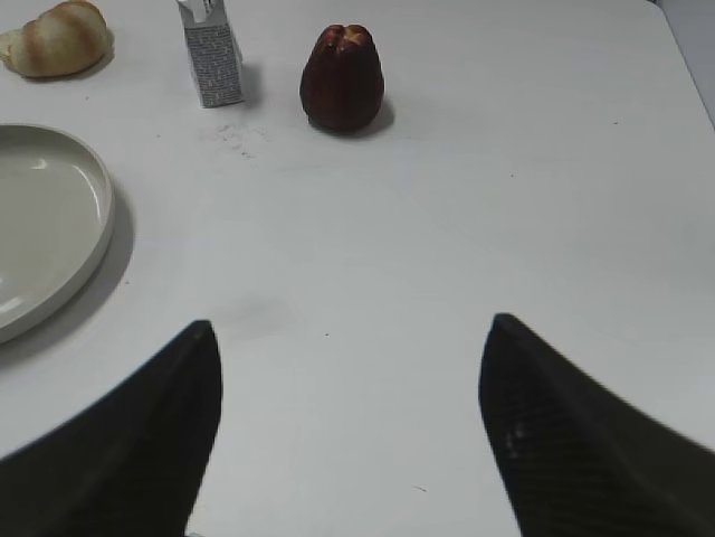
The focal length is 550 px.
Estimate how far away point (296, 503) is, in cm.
31.9
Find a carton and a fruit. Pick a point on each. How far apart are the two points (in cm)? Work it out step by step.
Carton: pixel (211, 49), depth ≈ 49.3 cm
Fruit: pixel (341, 77), depth ≈ 47.0 cm
Offset across the image ≈ 12.1 cm
Depth offset = 49.3 - 47.0 = 2.3 cm
Straight-line distance = √(offset across the image² + depth offset²) = √(12.1² + 2.3²) = 12.3 cm
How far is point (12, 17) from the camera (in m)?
0.648
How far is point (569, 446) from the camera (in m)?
0.084
